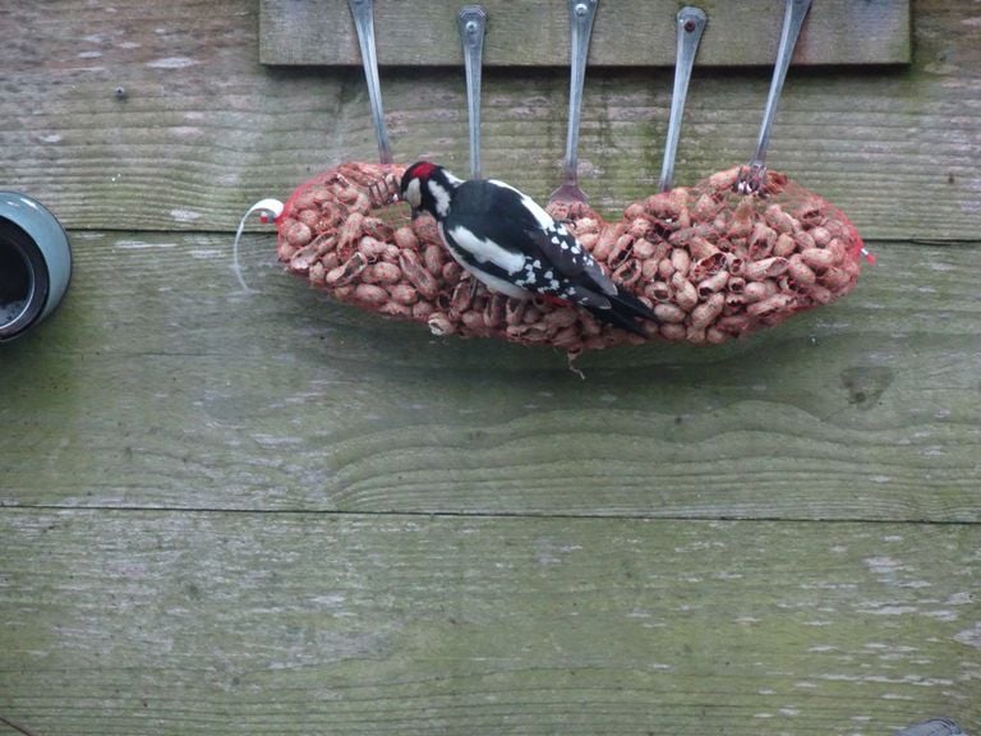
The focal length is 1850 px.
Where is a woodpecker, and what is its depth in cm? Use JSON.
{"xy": [515, 243], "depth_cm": 138.0}
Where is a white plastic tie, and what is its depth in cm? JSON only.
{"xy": [265, 217], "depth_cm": 146.6}
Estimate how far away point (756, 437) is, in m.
1.51
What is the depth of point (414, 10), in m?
1.47
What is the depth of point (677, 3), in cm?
146.0
